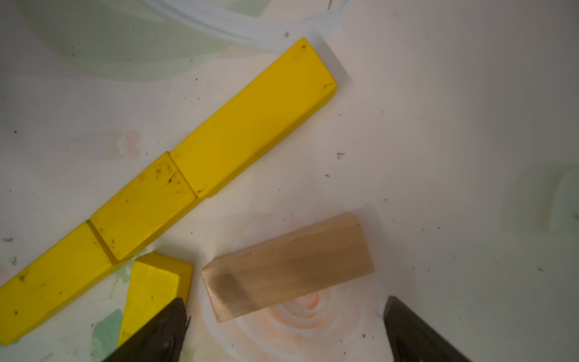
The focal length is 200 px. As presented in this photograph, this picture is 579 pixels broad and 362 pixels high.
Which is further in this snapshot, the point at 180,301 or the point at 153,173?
the point at 153,173

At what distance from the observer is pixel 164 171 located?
4.64 inches

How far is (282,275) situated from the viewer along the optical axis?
0.358 ft

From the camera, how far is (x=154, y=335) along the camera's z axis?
72 millimetres

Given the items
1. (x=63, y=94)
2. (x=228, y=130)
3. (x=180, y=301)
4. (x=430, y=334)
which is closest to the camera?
(x=430, y=334)

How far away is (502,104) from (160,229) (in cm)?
21.0

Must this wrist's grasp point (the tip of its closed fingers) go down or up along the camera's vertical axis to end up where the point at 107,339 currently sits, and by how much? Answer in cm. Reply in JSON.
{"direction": "down", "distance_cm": 4.5}

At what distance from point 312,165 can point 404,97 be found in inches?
2.58

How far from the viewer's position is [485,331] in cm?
12.0

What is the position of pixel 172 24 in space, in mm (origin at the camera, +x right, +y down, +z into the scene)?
(-71, -98, 130)

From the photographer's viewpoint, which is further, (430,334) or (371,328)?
(371,328)

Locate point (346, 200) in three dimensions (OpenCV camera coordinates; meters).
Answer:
(0.038, 0.006, 0.124)

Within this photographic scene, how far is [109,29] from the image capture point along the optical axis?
0.435 feet

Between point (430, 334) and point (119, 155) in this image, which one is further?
point (119, 155)

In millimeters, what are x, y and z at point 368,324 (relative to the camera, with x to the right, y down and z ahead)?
(52, 78, 125)

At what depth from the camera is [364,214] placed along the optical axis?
0.123 meters

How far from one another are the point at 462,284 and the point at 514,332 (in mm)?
39

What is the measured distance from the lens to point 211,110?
128 millimetres

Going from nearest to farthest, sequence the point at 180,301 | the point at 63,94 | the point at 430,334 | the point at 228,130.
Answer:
the point at 430,334 → the point at 180,301 → the point at 228,130 → the point at 63,94

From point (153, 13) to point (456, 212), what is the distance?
0.220 m

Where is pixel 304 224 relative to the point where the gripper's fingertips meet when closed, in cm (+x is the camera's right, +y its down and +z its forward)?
(1.2, -3.0, 3.1)

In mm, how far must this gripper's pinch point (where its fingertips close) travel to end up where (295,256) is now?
22

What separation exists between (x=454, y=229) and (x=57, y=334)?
0.270m

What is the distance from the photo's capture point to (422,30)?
118 millimetres

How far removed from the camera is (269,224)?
128 millimetres

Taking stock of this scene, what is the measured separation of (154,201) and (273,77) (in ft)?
0.312

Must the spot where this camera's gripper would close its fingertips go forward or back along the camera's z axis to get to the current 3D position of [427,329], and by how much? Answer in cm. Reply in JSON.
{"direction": "back", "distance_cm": 2.4}
